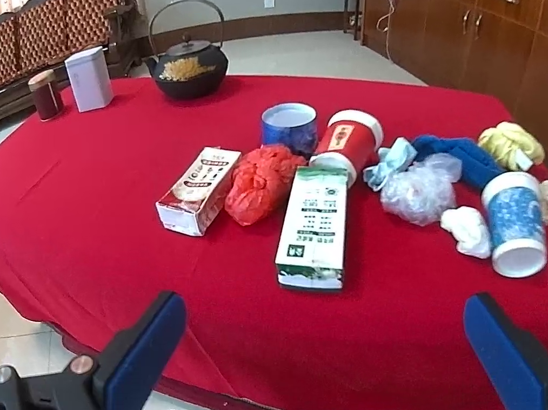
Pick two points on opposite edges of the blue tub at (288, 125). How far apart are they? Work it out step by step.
Actual span ≈ 6.9 cm
Opposite edges: (261, 130), (316, 130)
Span in pixels = 316 - 261 = 55 px
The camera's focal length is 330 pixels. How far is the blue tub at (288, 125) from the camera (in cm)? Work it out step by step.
Depth = focal length · actual span / span in pixels = 330 · 6.9 / 55 = 41.4 cm
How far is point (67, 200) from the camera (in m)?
0.36
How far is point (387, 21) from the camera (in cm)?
197.2
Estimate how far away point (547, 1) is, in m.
0.89
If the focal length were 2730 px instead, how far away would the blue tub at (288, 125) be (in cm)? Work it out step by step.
Depth = focal length · actual span / span in pixels = 2730 · 6.9 / 55 = 342.5 cm
